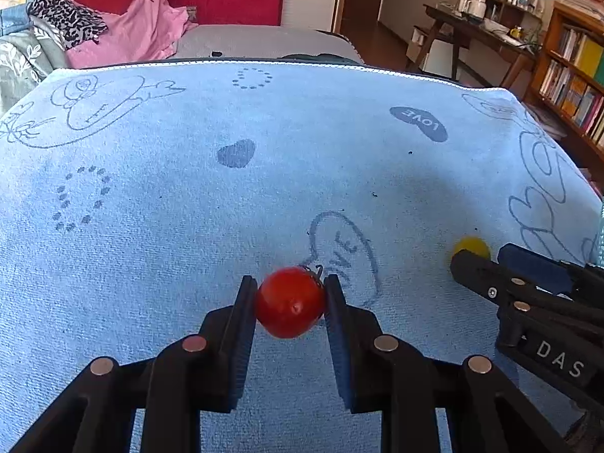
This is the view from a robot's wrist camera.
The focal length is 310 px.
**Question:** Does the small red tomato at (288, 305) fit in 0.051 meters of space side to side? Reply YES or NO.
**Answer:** YES

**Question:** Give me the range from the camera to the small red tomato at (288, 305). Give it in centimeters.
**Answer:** The camera is 10.6 centimeters from the small red tomato at (288, 305).

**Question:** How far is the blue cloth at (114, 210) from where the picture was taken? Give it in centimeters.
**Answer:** Approximately 19.1 centimeters.

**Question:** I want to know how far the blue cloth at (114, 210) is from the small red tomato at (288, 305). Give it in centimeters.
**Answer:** Estimated: 15.1 centimeters.

